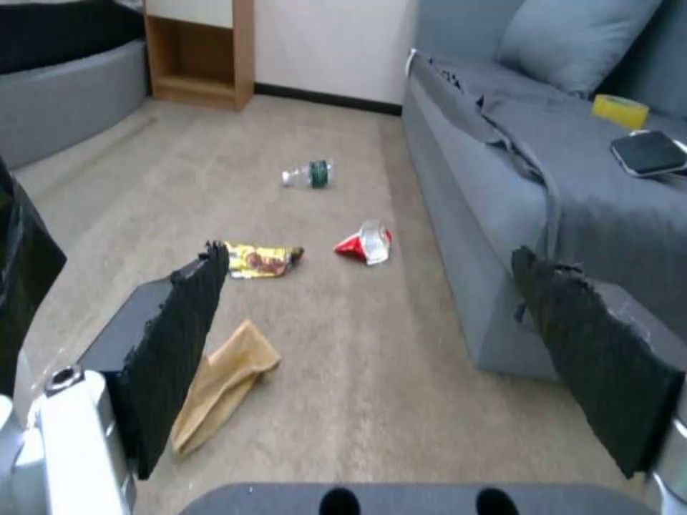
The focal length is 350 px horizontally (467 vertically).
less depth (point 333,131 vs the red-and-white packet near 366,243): The red-and-white packet near 366,243.
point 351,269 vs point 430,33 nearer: Point 351,269.
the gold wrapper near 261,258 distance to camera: 826 millimeters.
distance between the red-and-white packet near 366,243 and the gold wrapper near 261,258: 261 millimeters.
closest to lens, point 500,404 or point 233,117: Point 500,404.
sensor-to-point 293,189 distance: 1137 millimeters.
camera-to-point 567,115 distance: 840 millimeters.
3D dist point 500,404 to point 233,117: 1416 millimeters.
